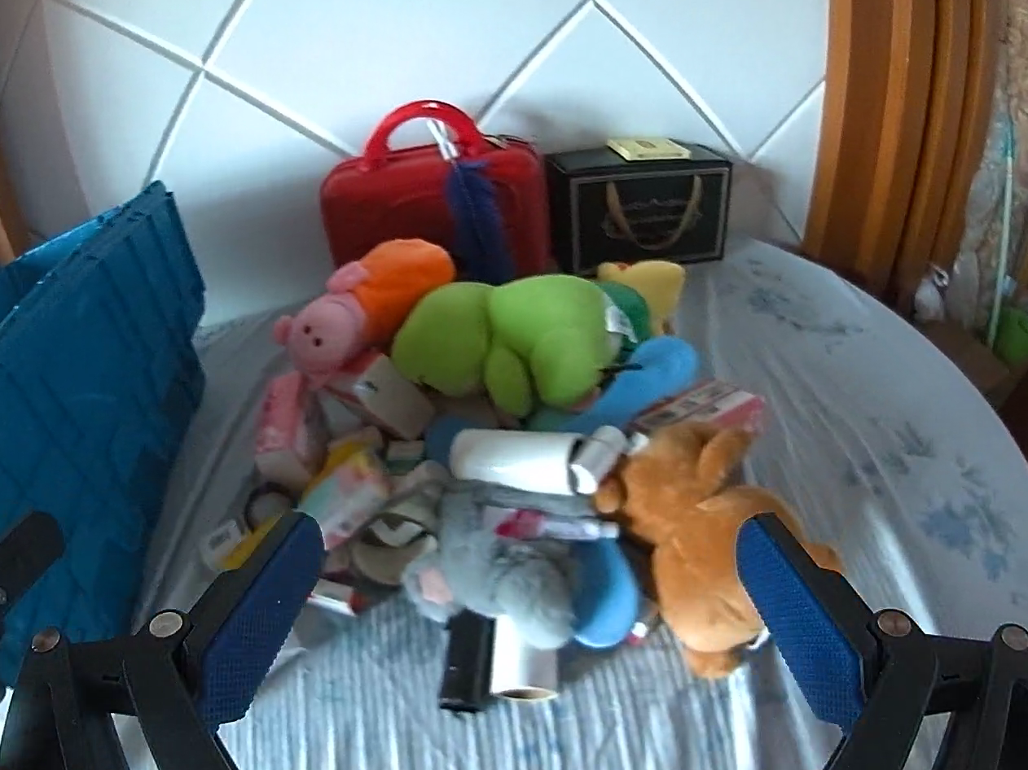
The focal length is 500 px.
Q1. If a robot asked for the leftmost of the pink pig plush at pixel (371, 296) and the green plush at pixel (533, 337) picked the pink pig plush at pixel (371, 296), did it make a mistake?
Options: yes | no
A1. no

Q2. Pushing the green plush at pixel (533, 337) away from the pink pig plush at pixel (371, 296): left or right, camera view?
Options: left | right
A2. right

